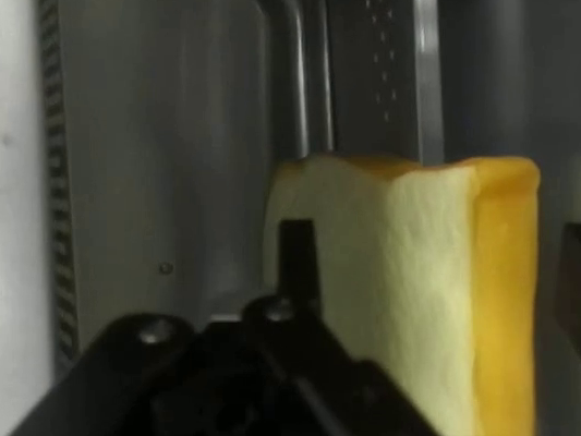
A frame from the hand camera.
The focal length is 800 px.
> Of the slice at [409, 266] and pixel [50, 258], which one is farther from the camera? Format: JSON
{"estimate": "slice at [409, 266]"}
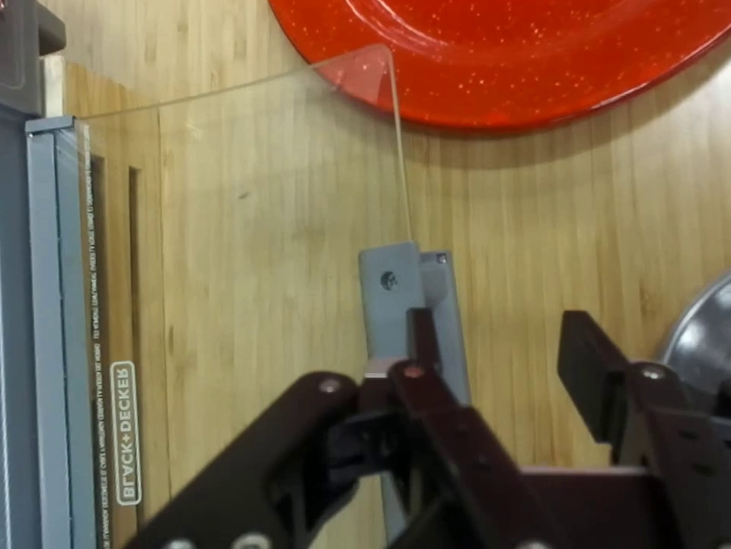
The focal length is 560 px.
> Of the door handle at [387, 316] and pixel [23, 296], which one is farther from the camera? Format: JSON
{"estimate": "pixel [23, 296]"}
